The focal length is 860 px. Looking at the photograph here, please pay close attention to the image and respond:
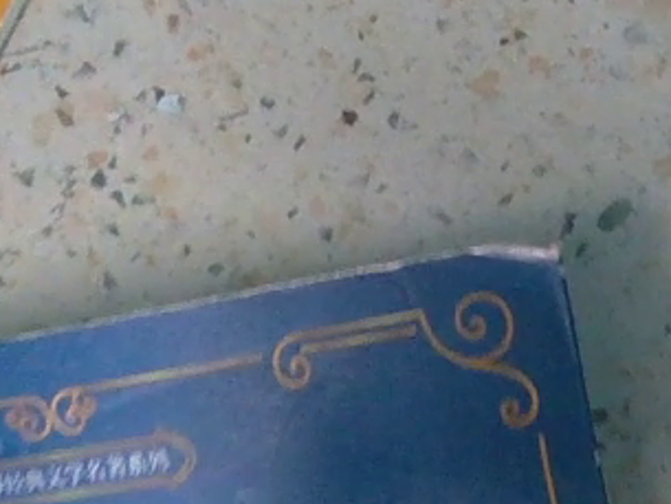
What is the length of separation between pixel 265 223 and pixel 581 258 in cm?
4.7

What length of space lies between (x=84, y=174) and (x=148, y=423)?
0.138 feet

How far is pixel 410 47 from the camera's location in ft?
0.417

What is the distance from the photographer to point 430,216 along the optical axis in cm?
12.7

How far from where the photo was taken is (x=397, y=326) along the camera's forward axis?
108mm

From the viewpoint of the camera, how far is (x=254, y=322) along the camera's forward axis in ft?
0.375

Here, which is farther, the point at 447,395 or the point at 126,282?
the point at 126,282

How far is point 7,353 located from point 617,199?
8.8 centimetres

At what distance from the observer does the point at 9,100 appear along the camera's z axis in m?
0.142

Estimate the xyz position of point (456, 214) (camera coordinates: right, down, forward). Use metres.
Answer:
(0.018, -0.005, 0.126)

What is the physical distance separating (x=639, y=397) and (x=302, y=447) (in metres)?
0.049

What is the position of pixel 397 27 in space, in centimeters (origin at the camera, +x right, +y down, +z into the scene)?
(0.9, -3.2, 12.8)

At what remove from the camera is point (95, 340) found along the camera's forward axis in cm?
12.1

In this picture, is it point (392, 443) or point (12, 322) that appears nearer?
point (392, 443)

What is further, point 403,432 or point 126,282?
point 126,282

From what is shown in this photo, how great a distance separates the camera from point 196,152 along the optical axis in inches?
5.32

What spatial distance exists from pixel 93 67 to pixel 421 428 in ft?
0.246

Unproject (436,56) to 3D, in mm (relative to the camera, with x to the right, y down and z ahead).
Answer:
(15, -28, 126)

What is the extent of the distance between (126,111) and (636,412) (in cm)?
8.9

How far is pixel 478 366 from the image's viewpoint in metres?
0.105

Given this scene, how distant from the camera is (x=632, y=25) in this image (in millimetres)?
120
